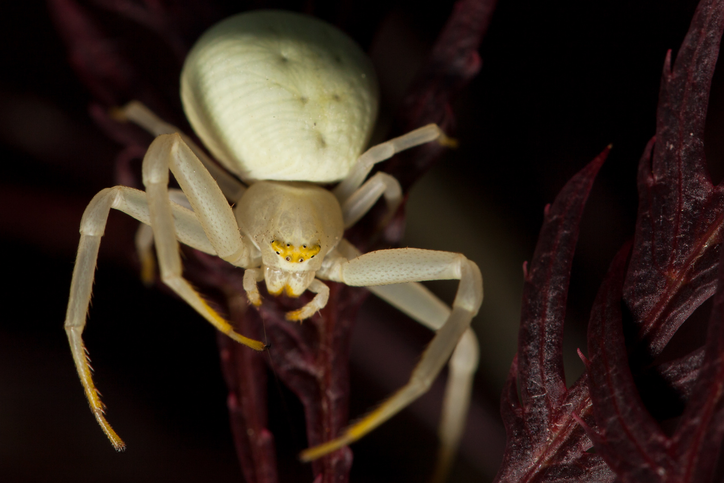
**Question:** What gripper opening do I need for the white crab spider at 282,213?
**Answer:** Roughly 1.7 cm.

